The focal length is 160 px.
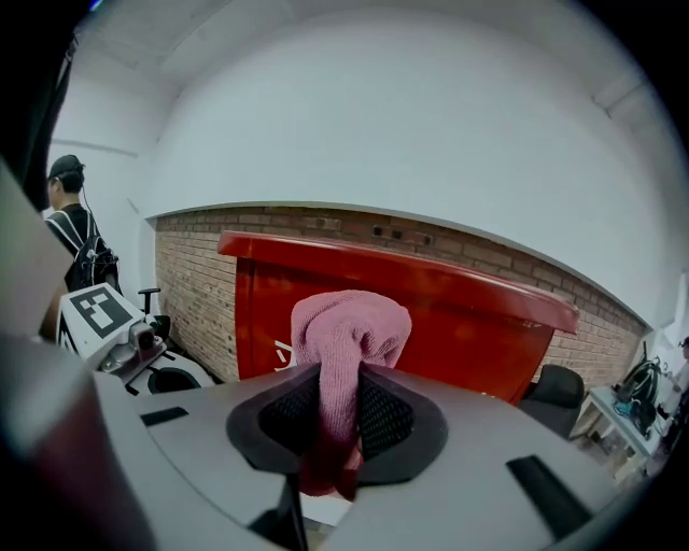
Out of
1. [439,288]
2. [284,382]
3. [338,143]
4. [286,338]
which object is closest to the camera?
[284,382]

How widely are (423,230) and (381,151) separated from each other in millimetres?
324

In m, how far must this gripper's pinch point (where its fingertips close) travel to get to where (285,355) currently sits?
0.069

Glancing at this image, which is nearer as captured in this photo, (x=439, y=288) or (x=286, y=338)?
(x=439, y=288)

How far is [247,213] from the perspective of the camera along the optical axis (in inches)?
30.33

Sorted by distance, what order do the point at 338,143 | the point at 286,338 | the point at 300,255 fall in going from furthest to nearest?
the point at 338,143 > the point at 286,338 > the point at 300,255

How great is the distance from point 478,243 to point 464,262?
9.5cm

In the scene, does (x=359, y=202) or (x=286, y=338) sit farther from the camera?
(x=359, y=202)

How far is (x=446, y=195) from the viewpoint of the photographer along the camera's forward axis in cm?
42.1

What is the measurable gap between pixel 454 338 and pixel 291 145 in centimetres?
76.3

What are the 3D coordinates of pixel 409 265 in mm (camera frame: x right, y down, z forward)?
(44, -10, 101)

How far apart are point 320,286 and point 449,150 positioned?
627 millimetres

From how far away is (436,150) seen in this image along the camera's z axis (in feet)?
1.318

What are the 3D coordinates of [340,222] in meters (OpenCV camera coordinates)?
(-0.006, -0.246, 0.652)

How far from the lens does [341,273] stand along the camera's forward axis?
0.374ft

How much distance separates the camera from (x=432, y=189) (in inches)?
16.90

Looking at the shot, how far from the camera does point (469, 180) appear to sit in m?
0.391

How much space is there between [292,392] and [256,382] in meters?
0.018

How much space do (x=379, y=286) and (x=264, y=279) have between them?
10.5 cm

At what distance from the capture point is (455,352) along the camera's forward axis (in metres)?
0.106

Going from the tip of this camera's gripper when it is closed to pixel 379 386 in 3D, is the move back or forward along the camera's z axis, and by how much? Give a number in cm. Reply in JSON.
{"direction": "back", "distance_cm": 3.3}

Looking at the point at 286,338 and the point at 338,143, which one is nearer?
the point at 286,338

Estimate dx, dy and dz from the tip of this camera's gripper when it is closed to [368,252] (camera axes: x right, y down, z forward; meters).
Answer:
(0.025, -0.073, 0.001)

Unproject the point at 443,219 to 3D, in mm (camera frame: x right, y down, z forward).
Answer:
(310, -192, 436)

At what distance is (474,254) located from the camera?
530 millimetres

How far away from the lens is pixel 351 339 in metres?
0.090

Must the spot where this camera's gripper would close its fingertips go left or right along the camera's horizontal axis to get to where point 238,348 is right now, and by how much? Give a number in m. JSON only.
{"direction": "left", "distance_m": 0.120}
